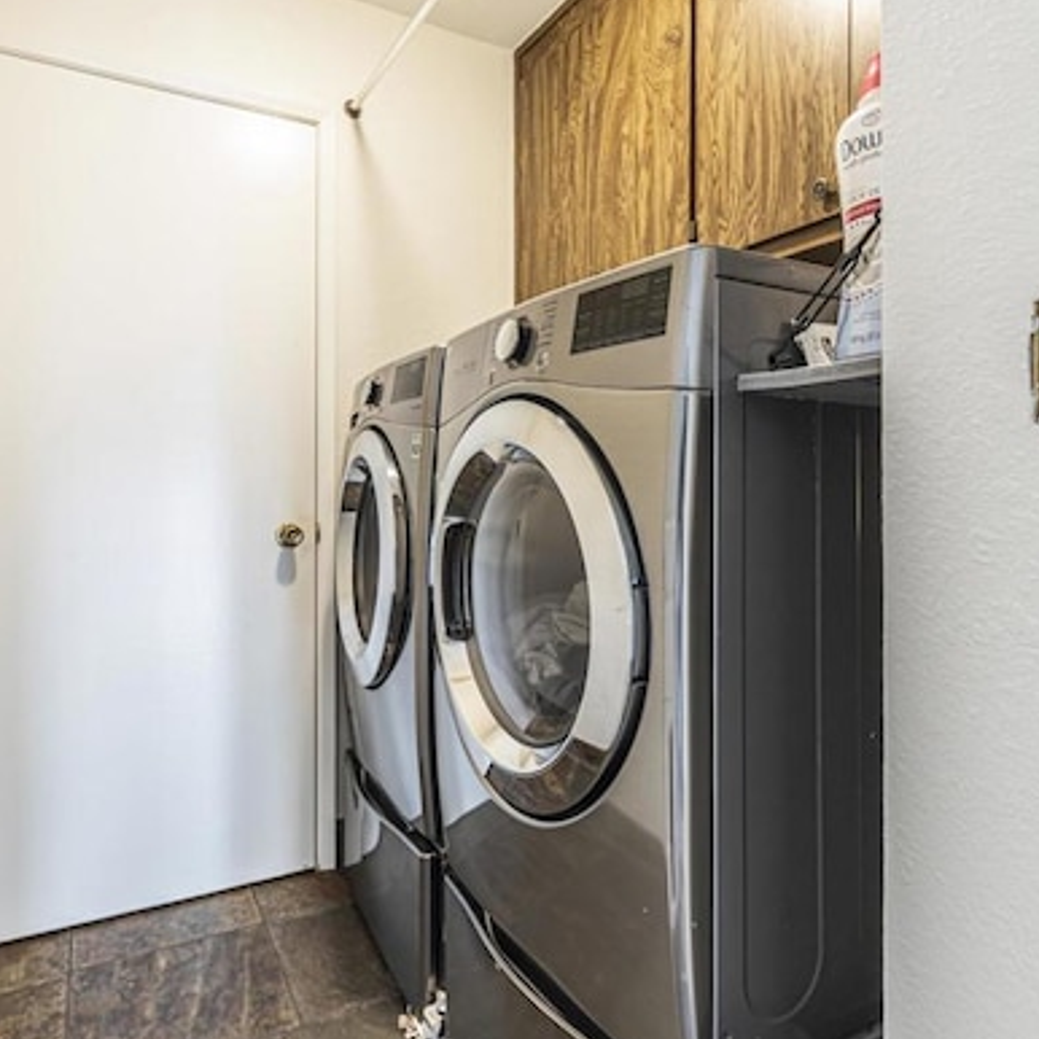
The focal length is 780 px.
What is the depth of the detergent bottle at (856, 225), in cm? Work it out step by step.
Endpoints: (869, 61), (867, 358)
Physical size ≈ 30.1 cm
Apparent size = √((869 - 867)² + (358 - 61)²) = 297 px
Distance = focal length · physical size / apparent size = 780 · 30.1 / 297 = 79.1 cm
